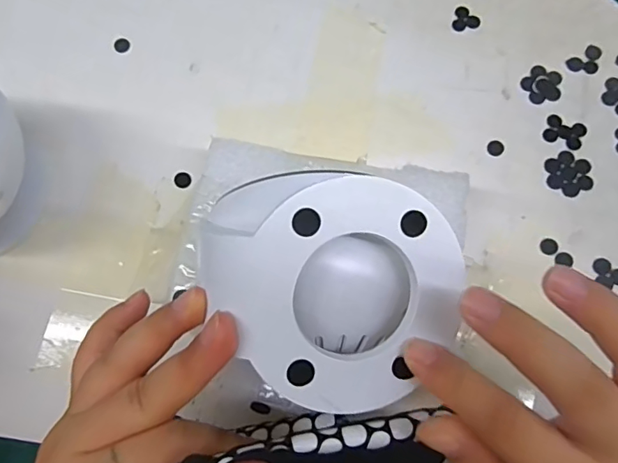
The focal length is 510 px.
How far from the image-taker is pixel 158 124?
12.87 inches

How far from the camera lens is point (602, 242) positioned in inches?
12.04

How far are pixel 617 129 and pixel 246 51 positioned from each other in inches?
9.73

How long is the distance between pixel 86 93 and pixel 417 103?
0.22 metres

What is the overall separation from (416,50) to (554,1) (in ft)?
0.34

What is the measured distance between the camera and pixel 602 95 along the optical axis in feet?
1.09

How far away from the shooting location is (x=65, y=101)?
1.078 ft

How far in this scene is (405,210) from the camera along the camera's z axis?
183mm

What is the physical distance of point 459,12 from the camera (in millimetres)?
348

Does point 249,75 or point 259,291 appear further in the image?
point 249,75

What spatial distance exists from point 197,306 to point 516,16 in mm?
300

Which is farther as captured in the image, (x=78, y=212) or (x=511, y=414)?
(x=78, y=212)

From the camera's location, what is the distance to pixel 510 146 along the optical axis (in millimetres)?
324

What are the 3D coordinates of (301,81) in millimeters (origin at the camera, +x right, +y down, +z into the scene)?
(-5, -99, 334)

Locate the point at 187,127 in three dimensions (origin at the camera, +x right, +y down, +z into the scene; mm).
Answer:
(-78, -67, 327)

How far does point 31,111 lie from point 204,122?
10.9 cm

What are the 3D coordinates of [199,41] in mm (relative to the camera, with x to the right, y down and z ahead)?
(-74, -128, 341)

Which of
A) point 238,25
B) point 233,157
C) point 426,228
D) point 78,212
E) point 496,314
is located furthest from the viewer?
point 238,25

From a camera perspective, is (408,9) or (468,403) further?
(408,9)

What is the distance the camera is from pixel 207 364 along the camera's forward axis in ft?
0.57

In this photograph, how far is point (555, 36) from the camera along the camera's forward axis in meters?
0.34

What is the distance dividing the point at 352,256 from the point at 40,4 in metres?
0.31

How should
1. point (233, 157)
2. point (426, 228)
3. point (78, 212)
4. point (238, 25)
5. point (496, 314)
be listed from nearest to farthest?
point (496, 314) < point (426, 228) < point (233, 157) < point (78, 212) < point (238, 25)
